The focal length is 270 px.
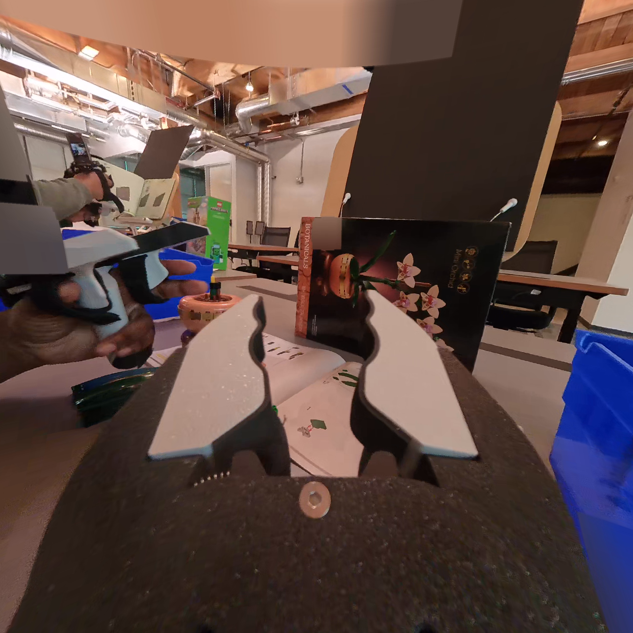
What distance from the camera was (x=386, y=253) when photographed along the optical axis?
339 mm

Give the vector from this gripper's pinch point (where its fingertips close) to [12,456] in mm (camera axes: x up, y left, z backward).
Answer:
(-104, 202, -35)

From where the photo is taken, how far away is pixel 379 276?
35.0 cm

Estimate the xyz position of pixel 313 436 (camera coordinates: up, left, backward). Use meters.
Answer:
(-0.099, 0.002, -0.220)

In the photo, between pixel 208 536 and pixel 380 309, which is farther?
pixel 380 309

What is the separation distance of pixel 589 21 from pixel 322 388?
475.5 cm

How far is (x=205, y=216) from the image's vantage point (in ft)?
3.23

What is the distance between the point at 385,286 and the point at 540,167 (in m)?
0.26

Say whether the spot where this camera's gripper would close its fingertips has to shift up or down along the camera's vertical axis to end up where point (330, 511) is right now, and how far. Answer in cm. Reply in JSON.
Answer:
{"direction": "down", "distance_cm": 4.6}

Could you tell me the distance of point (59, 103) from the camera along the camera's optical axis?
167.25 inches

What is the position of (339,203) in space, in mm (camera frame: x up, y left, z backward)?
(218, -45, -510)

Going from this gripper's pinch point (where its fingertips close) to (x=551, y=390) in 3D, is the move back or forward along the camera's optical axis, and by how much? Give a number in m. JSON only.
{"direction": "forward", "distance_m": 0.194}

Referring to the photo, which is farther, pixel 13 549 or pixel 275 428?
pixel 275 428

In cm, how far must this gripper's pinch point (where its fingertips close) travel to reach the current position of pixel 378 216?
37.4

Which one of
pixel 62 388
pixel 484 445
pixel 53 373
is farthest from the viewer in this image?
pixel 53 373

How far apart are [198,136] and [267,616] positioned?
614.5cm

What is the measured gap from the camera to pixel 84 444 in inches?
7.60

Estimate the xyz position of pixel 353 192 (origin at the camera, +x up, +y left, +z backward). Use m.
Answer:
(0.230, -0.068, -0.493)

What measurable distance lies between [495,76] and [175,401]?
563mm

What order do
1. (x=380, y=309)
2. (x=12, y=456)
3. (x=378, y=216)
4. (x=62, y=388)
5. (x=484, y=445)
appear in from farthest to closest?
(x=378, y=216), (x=62, y=388), (x=12, y=456), (x=380, y=309), (x=484, y=445)

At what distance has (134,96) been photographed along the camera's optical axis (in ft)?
12.71

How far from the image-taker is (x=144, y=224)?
1084 mm

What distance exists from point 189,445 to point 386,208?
472 millimetres

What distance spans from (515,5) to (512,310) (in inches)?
75.02

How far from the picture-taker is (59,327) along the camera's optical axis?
0.21m

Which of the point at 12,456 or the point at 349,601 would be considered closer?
the point at 349,601

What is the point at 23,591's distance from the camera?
0.12 m
